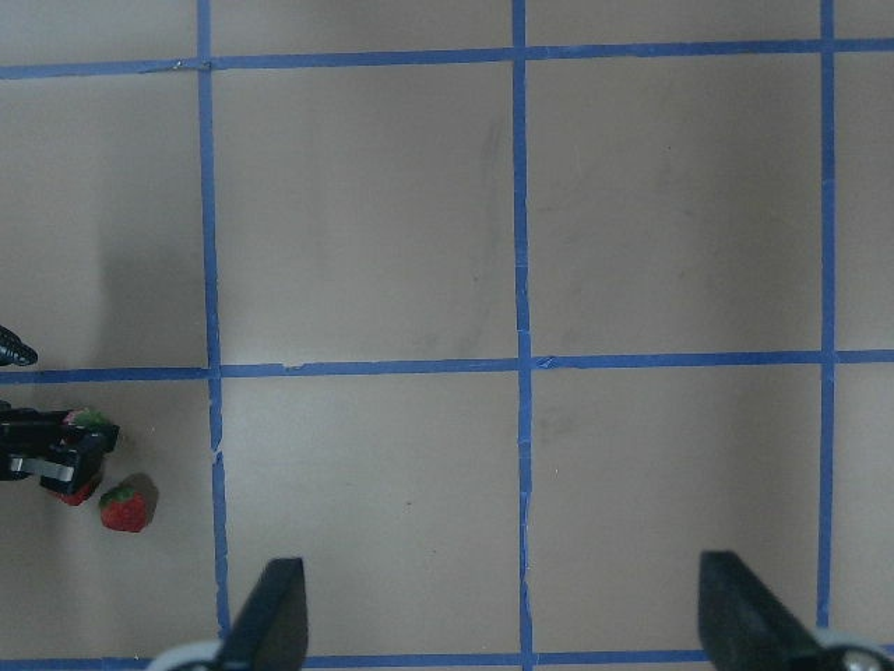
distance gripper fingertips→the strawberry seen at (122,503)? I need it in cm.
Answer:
approximately 42.2 cm
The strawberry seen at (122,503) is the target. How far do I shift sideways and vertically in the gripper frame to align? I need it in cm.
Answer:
26.2 cm left and 10.1 cm down
